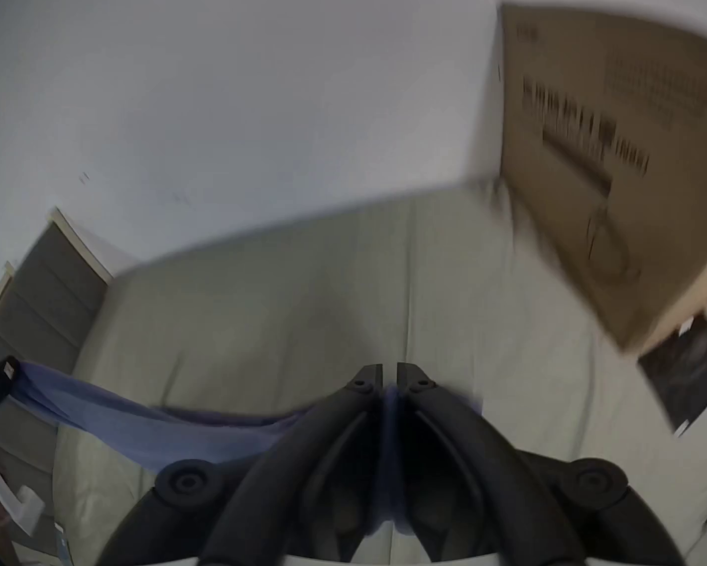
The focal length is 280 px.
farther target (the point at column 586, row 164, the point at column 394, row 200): point at column 394, row 200
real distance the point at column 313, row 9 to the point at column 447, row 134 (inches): 17
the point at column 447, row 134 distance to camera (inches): 24
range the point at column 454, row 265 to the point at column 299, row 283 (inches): 12
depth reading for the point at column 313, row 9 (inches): 15
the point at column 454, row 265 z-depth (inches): 20
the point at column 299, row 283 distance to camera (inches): 23
